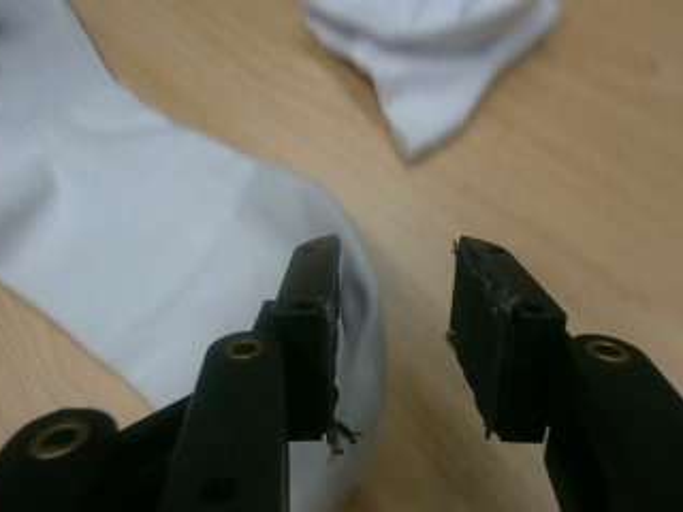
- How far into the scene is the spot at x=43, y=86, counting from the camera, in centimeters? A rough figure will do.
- Around 19 cm.
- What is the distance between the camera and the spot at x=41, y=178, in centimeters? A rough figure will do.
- 17 cm or so.
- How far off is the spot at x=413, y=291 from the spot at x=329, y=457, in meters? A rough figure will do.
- Around 0.06 m.
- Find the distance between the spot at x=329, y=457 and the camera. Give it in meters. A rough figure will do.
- I'd estimate 0.13 m.
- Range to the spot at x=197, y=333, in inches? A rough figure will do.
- Around 6 in.
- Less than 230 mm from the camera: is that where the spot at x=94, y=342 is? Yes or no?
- yes
